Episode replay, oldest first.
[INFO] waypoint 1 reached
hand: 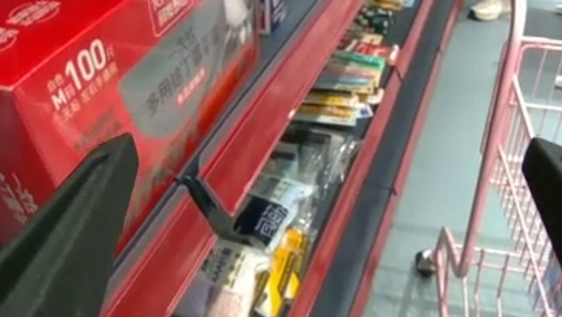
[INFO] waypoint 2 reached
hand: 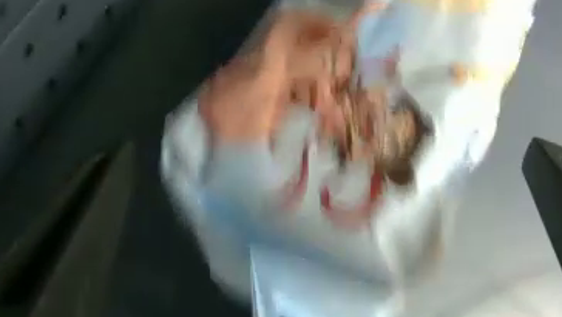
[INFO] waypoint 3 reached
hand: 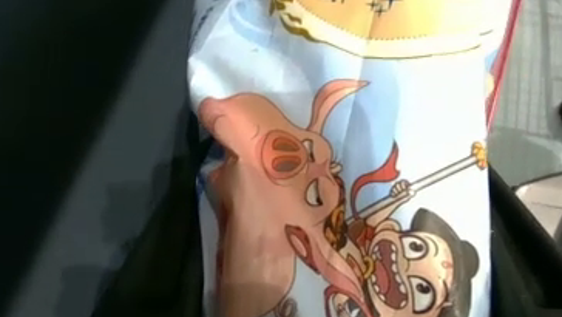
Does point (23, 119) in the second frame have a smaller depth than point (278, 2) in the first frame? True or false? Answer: true
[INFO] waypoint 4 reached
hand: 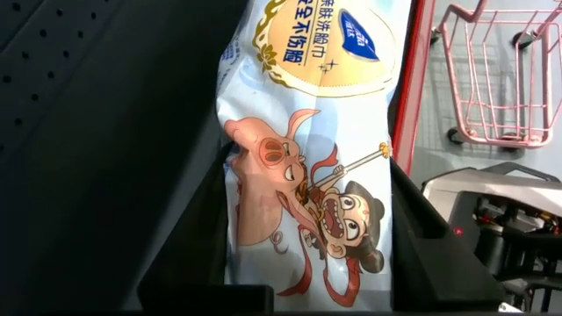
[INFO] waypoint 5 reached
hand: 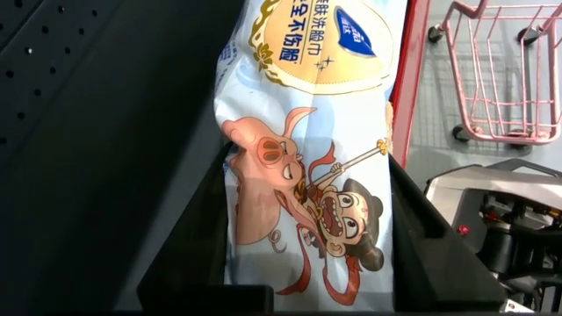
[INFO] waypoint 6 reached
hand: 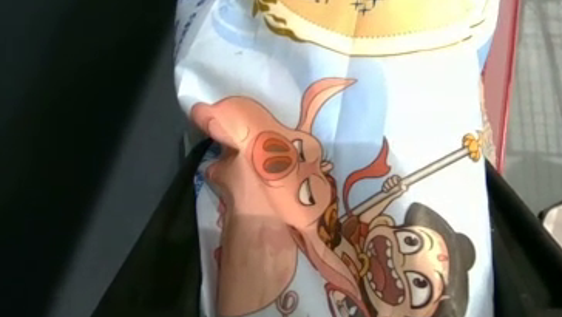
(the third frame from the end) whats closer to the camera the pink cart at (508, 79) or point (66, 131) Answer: point (66, 131)
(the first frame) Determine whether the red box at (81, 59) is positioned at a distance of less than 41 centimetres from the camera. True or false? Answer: true
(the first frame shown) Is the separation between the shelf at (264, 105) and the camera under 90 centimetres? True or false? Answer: true
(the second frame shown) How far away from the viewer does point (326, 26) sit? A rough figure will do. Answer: 14 centimetres
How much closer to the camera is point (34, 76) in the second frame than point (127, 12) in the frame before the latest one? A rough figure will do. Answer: 7 centimetres
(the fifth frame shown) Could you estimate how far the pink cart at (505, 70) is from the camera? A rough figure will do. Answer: 118 centimetres
